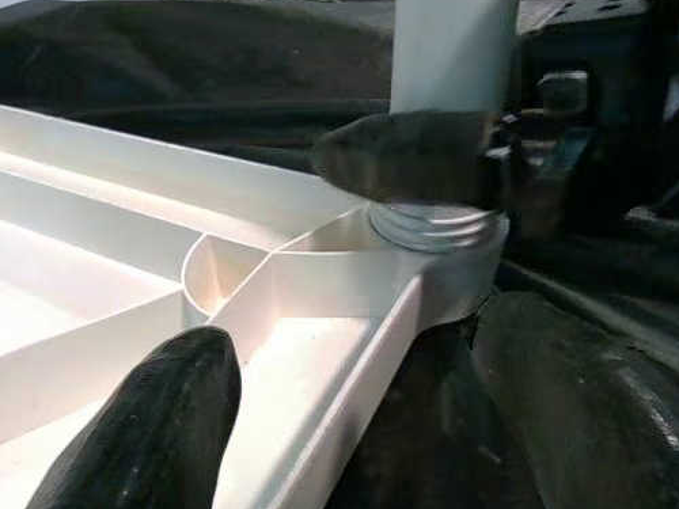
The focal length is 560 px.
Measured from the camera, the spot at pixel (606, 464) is 2.6 in away.
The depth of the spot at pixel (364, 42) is 16.7 in.
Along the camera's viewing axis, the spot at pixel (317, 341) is 7.6 in out.
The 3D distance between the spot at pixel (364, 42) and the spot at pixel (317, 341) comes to 11.9 in.
